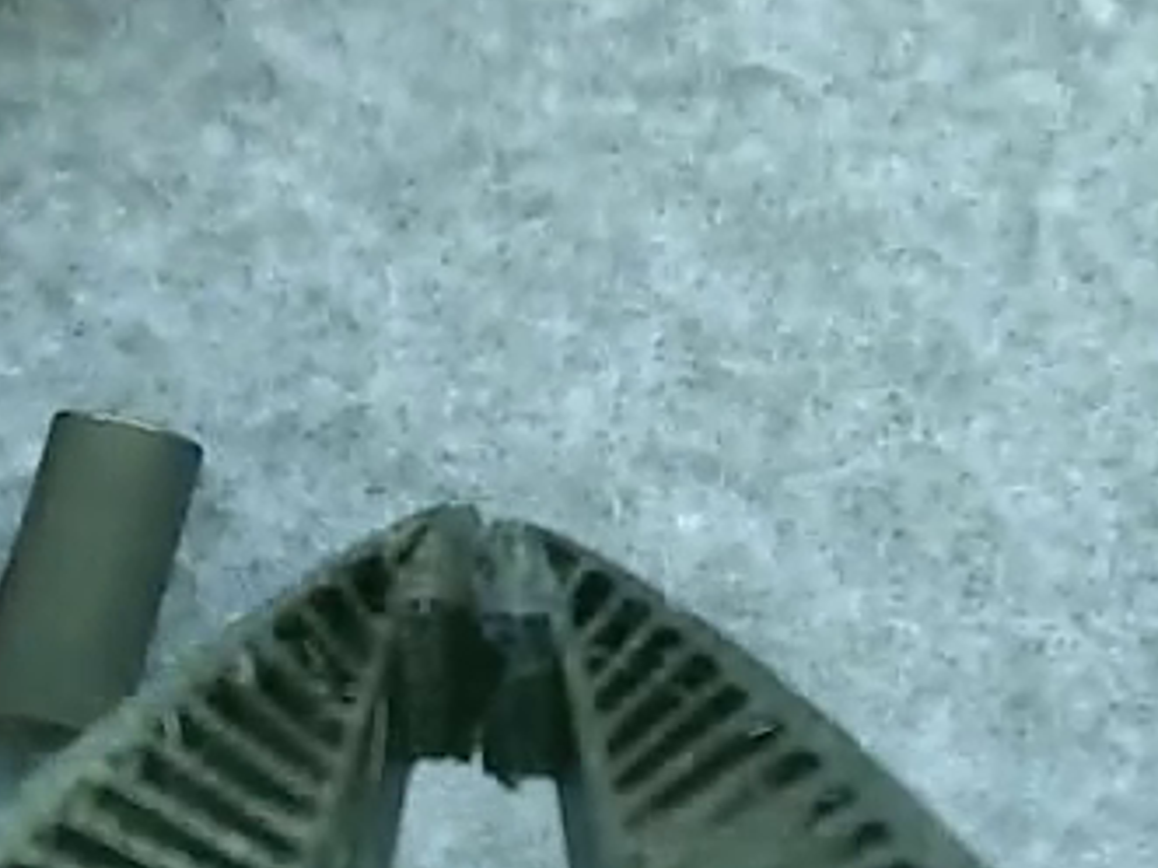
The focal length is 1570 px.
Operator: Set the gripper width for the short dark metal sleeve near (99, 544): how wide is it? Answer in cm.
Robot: I'd put it at 1.7 cm.
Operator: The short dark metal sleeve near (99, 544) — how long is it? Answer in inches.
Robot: I make the short dark metal sleeve near (99, 544) about 1.3 in.
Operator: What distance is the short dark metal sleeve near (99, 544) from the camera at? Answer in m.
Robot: It's roughly 0.175 m from the lens.
